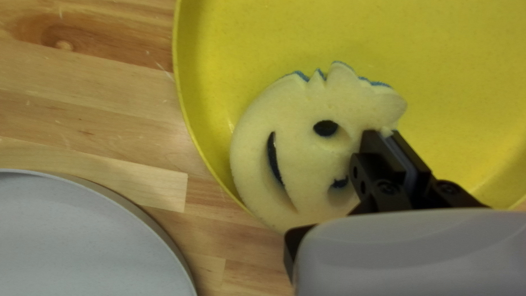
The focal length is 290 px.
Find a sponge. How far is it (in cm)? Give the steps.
Pixel: (290, 109)
Endpoints: (265, 223), (348, 66)
Size in pixels = sqrt((348 - 265)^2 + (223 - 66)^2) = 178 px
True size ≈ 10.2 cm
Depth = focal length * true size / size in pixels = 290 * 10.2 / 178 = 16.6 cm
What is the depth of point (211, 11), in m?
0.178
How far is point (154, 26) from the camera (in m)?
0.187
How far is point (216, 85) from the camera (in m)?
0.192
